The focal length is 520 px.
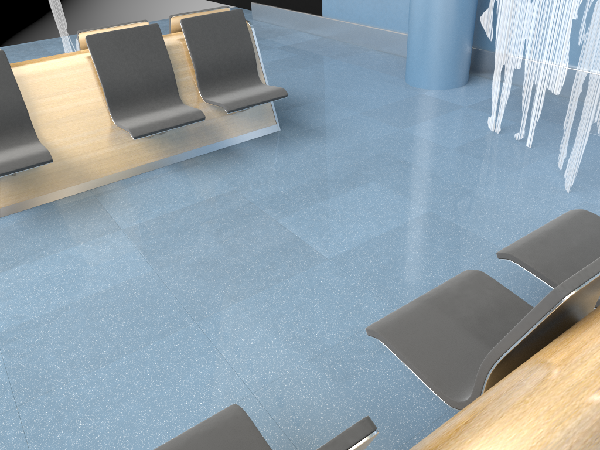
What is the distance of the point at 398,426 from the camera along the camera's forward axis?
5.87 feet

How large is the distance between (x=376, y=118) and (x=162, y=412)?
3048 mm

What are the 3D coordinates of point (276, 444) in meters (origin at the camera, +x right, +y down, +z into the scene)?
(-0.08, 0.74, 1.75)

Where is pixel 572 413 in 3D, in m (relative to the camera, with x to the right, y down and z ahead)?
(0.47, 0.32, 0.89)

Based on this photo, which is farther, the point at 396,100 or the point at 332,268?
the point at 396,100

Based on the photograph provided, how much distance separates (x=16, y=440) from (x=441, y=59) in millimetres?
4221

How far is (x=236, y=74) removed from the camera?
12.6 feet

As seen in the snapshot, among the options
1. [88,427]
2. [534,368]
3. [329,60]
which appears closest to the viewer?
[534,368]

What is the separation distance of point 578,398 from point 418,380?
1076 millimetres

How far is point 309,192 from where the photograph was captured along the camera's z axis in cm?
324

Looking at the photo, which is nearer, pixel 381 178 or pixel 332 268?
pixel 332 268

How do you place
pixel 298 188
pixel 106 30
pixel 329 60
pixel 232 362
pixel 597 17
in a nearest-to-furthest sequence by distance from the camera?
pixel 232 362 → pixel 597 17 → pixel 298 188 → pixel 106 30 → pixel 329 60

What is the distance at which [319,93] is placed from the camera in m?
4.86

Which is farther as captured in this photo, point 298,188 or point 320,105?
point 320,105

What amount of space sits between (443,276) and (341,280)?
486 mm

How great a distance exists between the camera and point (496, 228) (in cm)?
278

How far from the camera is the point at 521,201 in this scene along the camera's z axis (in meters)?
3.01

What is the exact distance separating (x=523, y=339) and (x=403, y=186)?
2.19m

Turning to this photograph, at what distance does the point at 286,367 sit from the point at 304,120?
266 centimetres

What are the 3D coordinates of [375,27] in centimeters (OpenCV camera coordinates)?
(88, -229, 601)

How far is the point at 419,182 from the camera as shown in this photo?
3.27m

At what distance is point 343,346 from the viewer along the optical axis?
83.4 inches

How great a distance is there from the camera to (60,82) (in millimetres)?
3284
